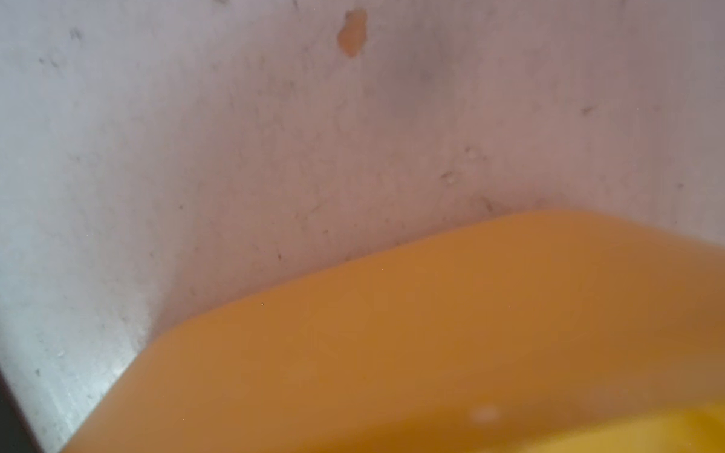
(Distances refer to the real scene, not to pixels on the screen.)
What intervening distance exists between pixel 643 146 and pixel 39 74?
0.420 ft

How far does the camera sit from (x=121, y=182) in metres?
0.085

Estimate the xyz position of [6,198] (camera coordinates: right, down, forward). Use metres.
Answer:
(-0.081, -0.006, 0.082)

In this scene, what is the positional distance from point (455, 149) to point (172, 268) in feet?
0.229

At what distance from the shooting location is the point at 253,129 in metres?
0.086

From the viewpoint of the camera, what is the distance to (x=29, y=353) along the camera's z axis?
9.2 cm

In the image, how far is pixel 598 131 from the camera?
9.7cm

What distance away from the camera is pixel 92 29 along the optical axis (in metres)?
0.077

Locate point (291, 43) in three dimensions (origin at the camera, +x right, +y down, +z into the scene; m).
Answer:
(-0.015, -0.034, 0.083)

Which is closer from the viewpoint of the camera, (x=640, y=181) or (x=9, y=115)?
(x=9, y=115)

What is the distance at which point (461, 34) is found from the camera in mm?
88

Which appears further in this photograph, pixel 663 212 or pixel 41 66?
pixel 663 212

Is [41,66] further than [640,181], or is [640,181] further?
[640,181]

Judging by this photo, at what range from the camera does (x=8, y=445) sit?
0.090 m

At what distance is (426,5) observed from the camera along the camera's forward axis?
0.085 metres

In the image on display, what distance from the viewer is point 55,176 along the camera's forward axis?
82mm

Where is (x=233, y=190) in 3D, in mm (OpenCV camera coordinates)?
(-29, -7, 89)

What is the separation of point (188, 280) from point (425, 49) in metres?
0.071

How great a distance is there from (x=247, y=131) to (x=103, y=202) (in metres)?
0.037

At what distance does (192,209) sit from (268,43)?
3.7 cm

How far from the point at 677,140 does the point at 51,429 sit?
169 millimetres
